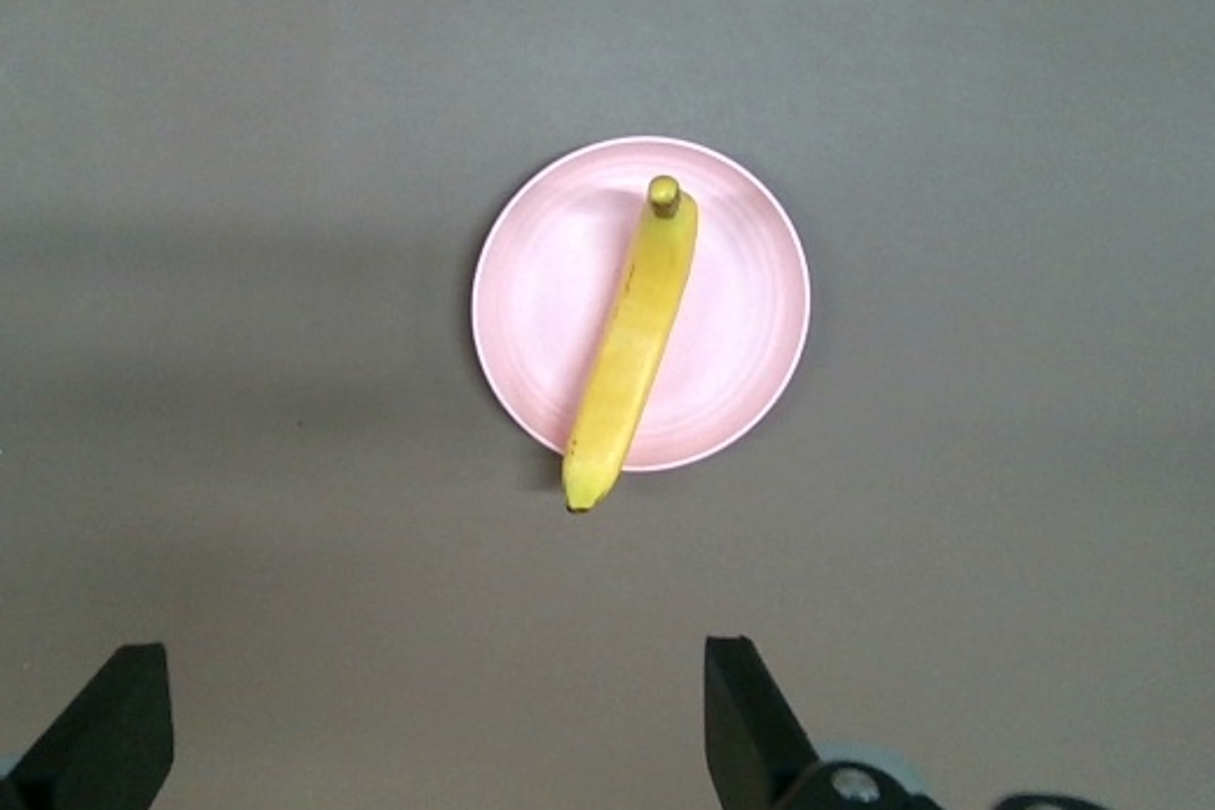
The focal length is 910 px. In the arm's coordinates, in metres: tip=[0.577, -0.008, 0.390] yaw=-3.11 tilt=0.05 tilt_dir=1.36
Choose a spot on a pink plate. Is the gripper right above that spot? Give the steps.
Pink plate: at (555, 244)
Where the gripper would land: (479, 321)
Gap right in the picture ~ 0.045 m
Gap up in the picture ~ 0.044 m
Picture right, in the arm's axes = (cos(yaw), sin(yaw)) = (cos(-3.11), sin(-3.11)) = (-1.000, -0.032)
Picture up, in the arm's axes = (-sin(yaw), cos(yaw)) = (0.032, -1.000)
Move = gap right * picture right + gap up * picture up = 0.045 * (-1.000, -0.032) + 0.044 * (0.032, -1.000) = (-0.044, -0.045) m
Goal = tip + move = (0.577, -0.008) + (-0.044, -0.045) = (0.533, -0.053) m
Length of the move = sqrt((-0.044)**2 + (-0.045)**2) = 0.063 m
Lined up (within 0.02 m)? 0.063 >= 0.02, so no
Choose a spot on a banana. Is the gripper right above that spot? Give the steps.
Banana: at (661, 251)
Where the gripper would land: (479, 321)
Gap right in the picture ~ 0.103 m
Gap up in the picture ~ 0.041 m
Picture right, in the arm's axes = (cos(yaw), sin(yaw)) = (cos(-3.11), sin(-3.11)) = (-1.000, -0.032)
Picture up, in the arm's axes = (-sin(yaw), cos(yaw)) = (0.032, -1.000)
Move = gap right * picture right + gap up * picture up = 0.103 * (-1.000, -0.032) + 0.041 * (0.032, -1.000) = (-0.102, -0.044) m
Goal = tip + move = (0.577, -0.008) + (-0.102, -0.044) = (0.475, -0.052) m
Length of the move = sqrt((-0.102)**2 + (-0.044)**2) = 0.111 m
Lined up (within 0.02 m)? 0.111 >= 0.02, so no
